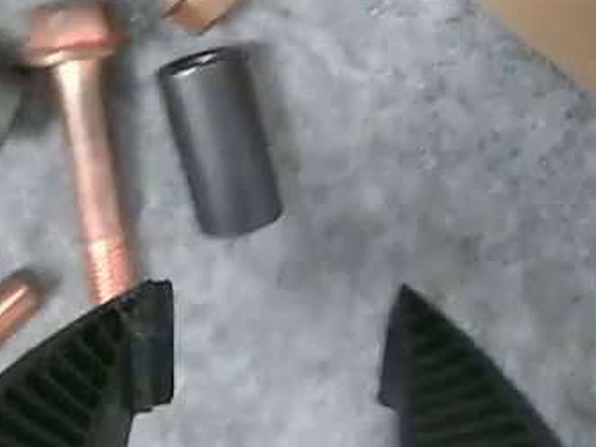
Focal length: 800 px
**Question:** What's the depth to the spot at (430, 211)?
**Answer:** Around 7.2 in

**Question:** Find which of the spot at (534, 79) and the bolt seen at (88, 160) lies farther from the camera.
**Answer:** The spot at (534, 79)

**Question:** What depth does the camera see the spot at (122, 54) at?
**Answer:** Around 6.2 in

**Question:** Is the spot at (43, 269) more than 5 in from where the picture was taken? Reply YES or NO.
**Answer:** YES

**Question:** From the spot at (349, 217), how far is the bolt seen at (88, 160)?
**Answer:** Around 2.3 in

**Question:** Give the depth of the spot at (195, 133) relative to the camera.
**Answer:** Around 6.1 in

**Question:** From where this photo was taken, how far away is the spot at (349, 217)?
**Answer:** Around 7.0 in

